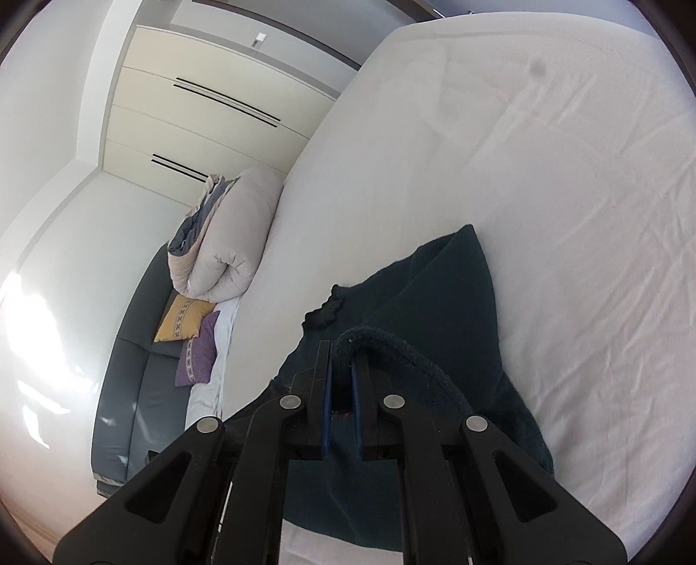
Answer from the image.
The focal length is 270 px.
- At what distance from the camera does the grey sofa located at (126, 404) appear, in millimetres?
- 1386 mm
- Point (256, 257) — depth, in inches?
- 56.3 in
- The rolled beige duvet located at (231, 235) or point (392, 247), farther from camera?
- the rolled beige duvet located at (231, 235)
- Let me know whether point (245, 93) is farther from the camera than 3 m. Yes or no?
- no
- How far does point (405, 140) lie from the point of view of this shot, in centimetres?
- 57.1 cm
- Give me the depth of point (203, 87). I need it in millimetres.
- 1859 mm
